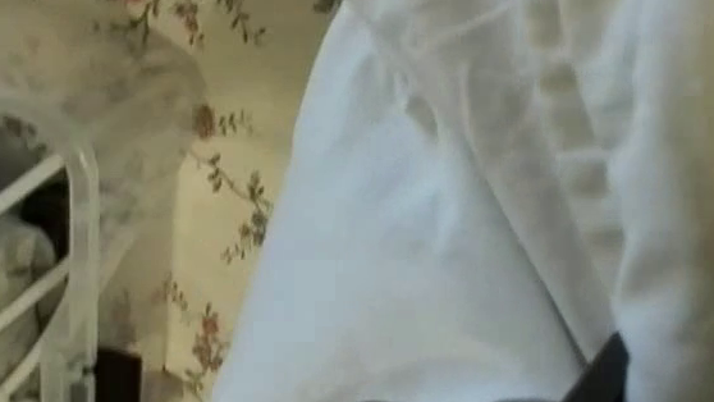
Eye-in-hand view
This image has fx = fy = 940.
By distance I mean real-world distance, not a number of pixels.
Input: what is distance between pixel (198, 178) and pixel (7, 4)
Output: 0.168 m
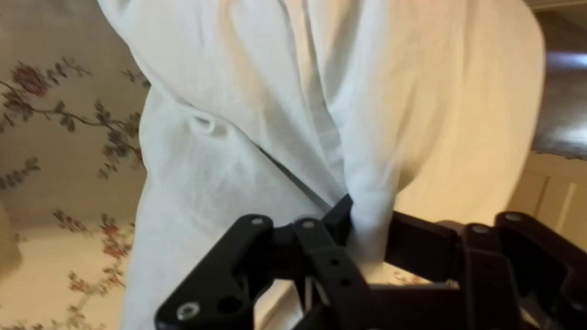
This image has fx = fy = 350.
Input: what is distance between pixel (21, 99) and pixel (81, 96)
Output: 0.047 m
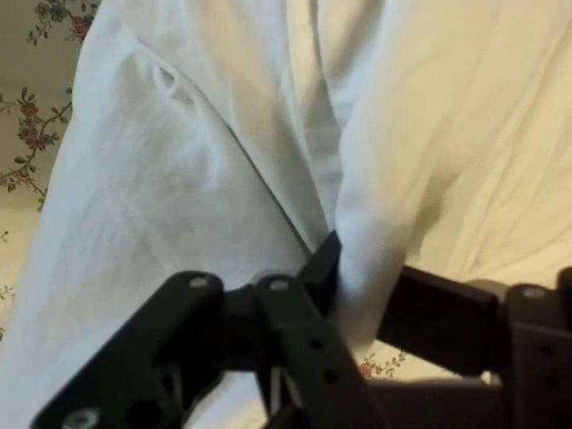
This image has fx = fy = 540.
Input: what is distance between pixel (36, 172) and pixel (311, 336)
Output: 0.456 m
